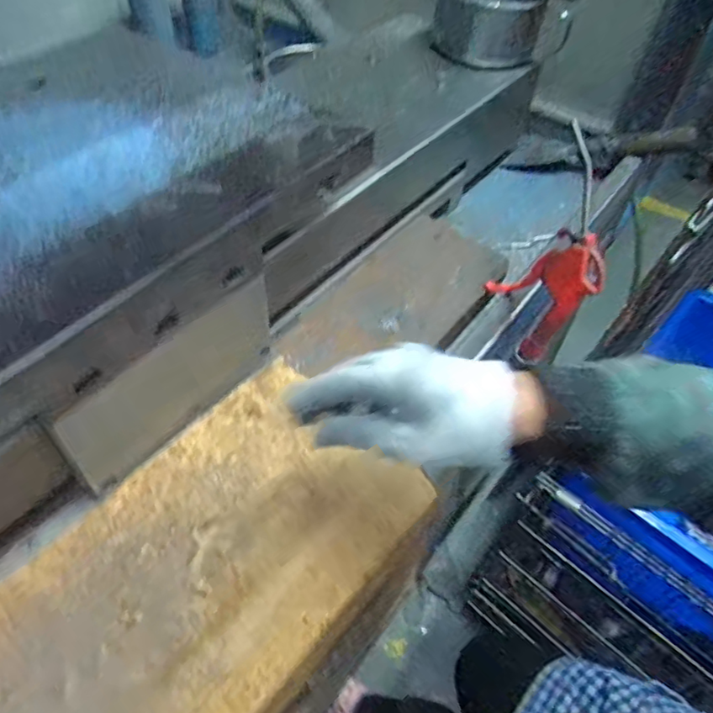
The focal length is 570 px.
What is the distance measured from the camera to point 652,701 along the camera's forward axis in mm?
552

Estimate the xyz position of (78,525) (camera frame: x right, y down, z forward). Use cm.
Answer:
(-19.1, 11.6, 39.1)

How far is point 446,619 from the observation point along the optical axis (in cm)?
114.4

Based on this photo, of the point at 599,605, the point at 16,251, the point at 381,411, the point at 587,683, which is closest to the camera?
the point at 381,411

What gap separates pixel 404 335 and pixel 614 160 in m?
0.524

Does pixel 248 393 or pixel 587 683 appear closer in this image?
pixel 248 393

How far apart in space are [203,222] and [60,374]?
0.424 ft

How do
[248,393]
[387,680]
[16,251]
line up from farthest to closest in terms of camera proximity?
[387,680] → [248,393] → [16,251]

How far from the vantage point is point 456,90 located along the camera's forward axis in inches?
32.74

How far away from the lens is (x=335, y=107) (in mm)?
1046

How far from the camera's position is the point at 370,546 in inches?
16.22

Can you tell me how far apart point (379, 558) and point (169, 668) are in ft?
0.497

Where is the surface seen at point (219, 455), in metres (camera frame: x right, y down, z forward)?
(-0.105, 0.075, 0.434)

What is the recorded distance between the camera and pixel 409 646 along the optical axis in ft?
3.649

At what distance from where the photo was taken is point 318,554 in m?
0.398

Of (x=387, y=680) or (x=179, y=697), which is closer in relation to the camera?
(x=179, y=697)

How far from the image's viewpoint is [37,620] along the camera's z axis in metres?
0.352

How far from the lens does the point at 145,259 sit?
0.345 meters

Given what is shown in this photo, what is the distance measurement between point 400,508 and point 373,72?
803 millimetres

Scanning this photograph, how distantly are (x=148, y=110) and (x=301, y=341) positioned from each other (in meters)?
0.229

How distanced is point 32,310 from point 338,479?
23.2cm

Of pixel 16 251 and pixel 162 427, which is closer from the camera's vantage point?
pixel 16 251

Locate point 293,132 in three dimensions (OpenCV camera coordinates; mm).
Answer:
(-49, -176, 449)
